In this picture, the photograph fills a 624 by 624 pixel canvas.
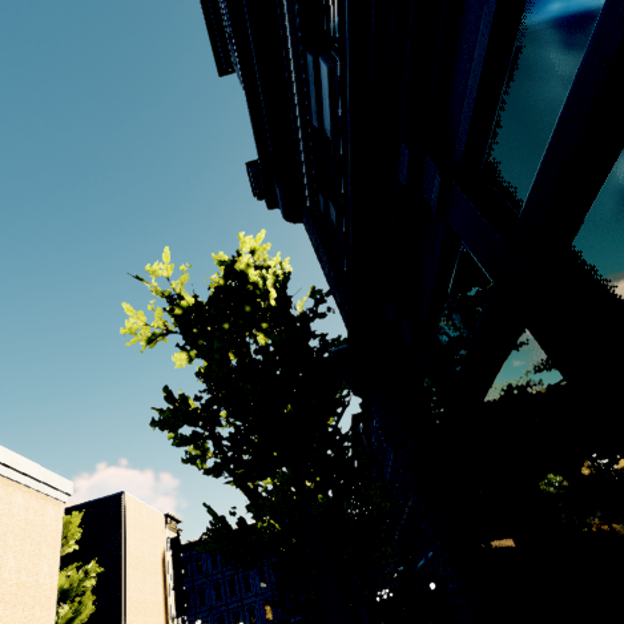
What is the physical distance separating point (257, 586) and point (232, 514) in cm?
4587

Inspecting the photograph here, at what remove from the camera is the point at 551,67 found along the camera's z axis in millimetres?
1572

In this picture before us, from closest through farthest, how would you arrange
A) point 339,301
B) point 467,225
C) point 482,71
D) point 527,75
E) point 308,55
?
point 527,75 → point 482,71 → point 467,225 → point 308,55 → point 339,301

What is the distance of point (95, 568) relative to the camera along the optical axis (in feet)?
71.3

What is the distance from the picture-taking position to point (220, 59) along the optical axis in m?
12.1

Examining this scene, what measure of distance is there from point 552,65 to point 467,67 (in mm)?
470

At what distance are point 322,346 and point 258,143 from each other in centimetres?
436

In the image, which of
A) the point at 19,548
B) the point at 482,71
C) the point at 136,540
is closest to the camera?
the point at 482,71

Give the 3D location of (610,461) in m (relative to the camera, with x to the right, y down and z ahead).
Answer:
(1.25, 0.63, 1.92)

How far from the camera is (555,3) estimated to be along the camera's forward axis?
1.47 meters

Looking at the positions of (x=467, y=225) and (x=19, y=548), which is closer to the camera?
(x=467, y=225)

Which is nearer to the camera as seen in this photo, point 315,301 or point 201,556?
point 315,301

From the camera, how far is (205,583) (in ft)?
153

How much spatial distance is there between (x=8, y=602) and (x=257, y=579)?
121ft

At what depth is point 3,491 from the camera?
54.1 ft

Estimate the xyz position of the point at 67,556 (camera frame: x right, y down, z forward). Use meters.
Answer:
(-14.27, 14.12, 24.09)

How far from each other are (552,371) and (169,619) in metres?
36.1

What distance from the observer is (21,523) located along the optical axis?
17.1m

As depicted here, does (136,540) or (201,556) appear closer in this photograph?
(136,540)

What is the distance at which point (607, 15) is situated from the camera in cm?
122

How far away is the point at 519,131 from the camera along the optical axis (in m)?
1.83

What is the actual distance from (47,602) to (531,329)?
75.8 ft

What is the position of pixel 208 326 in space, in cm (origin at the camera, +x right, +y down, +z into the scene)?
(-249, 32, 988)
